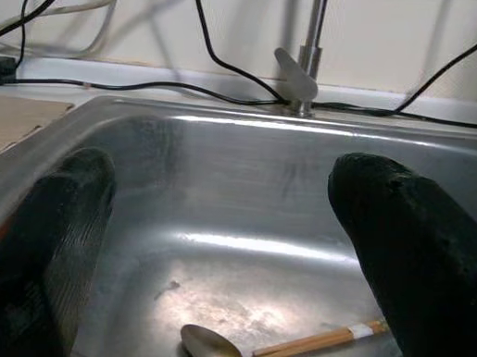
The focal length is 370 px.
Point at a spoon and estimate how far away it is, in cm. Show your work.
Position in the image: (210, 346)
Opposite edges: (182, 344), (233, 344)
Size in pixels = 233 - 182 = 51 px
Actual size ~ 4.9 cm
Depth = focal length * actual size / size in pixels = 370 * 4.9 / 51 = 35.5 cm
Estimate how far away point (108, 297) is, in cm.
38.6
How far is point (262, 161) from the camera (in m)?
0.472
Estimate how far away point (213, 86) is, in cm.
54.6
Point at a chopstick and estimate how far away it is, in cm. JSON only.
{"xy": [317, 340], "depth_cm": 37.3}
